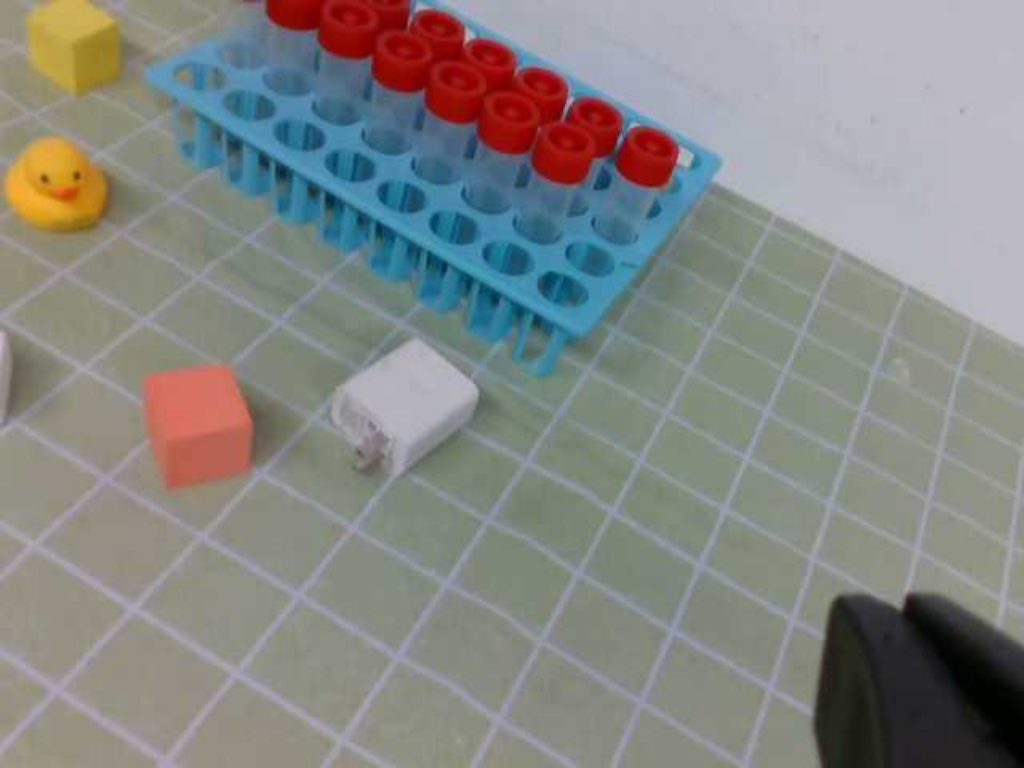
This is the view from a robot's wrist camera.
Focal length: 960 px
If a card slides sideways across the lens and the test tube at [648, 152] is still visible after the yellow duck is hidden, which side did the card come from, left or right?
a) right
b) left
b) left
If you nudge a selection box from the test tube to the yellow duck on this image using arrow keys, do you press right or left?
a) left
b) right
a) left
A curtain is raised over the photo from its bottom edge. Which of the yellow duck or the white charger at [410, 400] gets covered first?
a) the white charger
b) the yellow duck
a) the white charger
